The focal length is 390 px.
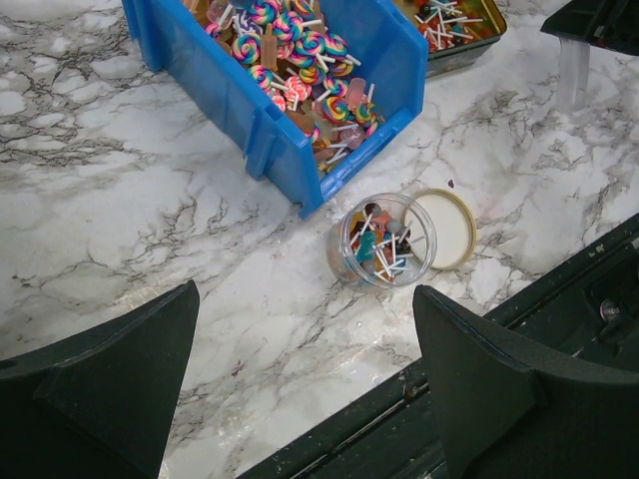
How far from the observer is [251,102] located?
0.264 m

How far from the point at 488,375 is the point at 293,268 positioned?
0.930ft

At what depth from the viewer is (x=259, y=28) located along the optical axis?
33.5 cm

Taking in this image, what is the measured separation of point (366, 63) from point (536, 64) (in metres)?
0.289

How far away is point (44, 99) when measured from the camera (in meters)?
0.328

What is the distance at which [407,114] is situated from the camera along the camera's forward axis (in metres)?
0.362

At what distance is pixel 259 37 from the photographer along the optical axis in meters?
0.333

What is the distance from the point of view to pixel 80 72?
34.1cm

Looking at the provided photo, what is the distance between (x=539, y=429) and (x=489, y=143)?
0.448 meters

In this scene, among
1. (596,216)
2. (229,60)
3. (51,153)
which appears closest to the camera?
(229,60)

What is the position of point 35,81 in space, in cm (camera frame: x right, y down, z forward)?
(-24.4, -13.9, 32.9)

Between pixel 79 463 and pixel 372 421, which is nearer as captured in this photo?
pixel 79 463

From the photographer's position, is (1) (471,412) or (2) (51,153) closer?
(1) (471,412)

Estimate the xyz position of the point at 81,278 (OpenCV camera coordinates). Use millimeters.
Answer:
(-193, 27, 309)

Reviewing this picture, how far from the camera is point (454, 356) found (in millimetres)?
104

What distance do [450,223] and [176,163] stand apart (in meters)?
0.281

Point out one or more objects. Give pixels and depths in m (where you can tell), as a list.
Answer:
- small clear jar (384, 244)
- blue bin (250, 120): 0.285 m
- round gold lid (444, 228): 0.415 m

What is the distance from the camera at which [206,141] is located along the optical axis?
1.182ft
